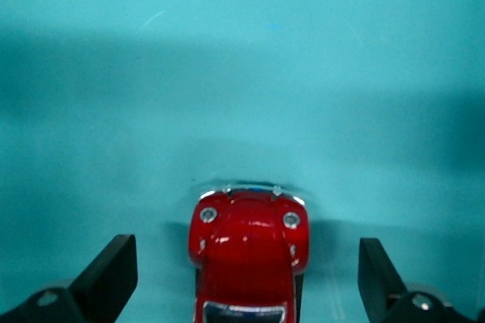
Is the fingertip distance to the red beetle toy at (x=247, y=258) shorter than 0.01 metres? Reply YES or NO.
NO.
